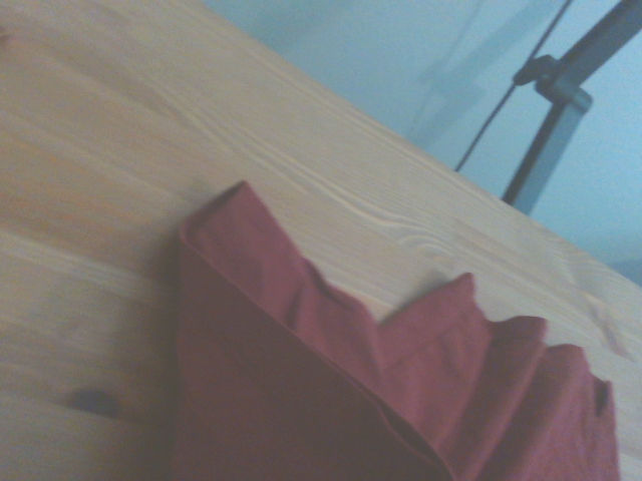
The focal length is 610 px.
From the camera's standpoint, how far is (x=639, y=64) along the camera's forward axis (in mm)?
712

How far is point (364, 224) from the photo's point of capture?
0.348 m

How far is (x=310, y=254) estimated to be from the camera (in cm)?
31.1

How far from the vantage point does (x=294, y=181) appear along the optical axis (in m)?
0.324

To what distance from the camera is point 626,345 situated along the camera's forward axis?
49.3 cm

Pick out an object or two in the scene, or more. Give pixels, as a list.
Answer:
- shorts [331, 401]

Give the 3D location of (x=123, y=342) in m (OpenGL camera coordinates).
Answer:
(-0.073, -0.036, -0.229)

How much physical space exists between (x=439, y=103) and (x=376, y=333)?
21.12 inches

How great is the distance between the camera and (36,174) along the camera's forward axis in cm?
23.6

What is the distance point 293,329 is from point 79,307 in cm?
9.2

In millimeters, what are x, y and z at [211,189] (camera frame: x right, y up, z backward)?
(-50, 27, -286)

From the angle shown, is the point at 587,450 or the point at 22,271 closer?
the point at 22,271

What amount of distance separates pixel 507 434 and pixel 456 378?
43 millimetres

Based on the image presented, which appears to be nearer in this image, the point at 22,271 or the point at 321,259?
the point at 22,271

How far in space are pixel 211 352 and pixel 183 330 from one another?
15 millimetres

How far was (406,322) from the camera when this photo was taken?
1.092ft

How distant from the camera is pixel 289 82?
35.5 centimetres

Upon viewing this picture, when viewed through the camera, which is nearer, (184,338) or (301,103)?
(184,338)
